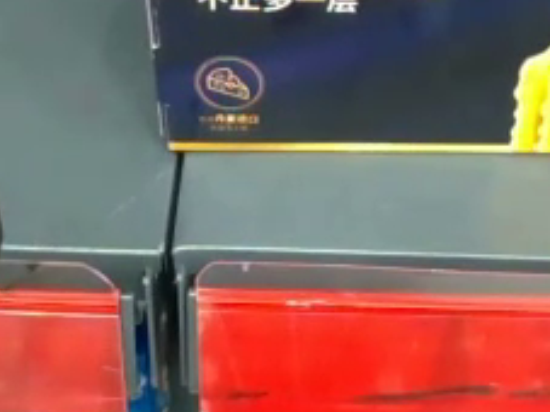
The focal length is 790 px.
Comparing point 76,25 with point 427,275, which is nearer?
point 427,275

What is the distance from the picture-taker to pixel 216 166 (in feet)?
0.710

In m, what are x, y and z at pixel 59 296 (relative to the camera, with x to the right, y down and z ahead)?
(-0.053, 0.022, 0.191)

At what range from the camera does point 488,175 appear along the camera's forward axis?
0.215 metres

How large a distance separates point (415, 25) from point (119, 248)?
0.296ft

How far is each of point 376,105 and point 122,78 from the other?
0.265 ft

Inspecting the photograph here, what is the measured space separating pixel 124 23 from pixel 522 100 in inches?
5.04

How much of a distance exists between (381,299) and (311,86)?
0.057 meters

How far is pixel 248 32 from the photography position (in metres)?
0.191

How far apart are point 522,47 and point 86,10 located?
0.467 ft

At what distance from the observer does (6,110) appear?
230 mm

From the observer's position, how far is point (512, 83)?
0.662ft

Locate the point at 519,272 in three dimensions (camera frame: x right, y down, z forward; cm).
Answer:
(6.0, 1.6, 19.4)

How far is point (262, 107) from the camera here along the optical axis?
208 millimetres

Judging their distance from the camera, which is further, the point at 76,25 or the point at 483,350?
the point at 76,25

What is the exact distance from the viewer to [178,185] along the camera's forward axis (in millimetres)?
214

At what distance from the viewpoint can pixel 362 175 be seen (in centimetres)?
21.4

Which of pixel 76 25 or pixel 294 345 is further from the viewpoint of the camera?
pixel 76 25

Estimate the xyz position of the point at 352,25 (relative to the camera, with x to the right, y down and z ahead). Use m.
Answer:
(0.018, -0.043, 0.190)

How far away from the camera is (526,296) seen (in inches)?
7.47
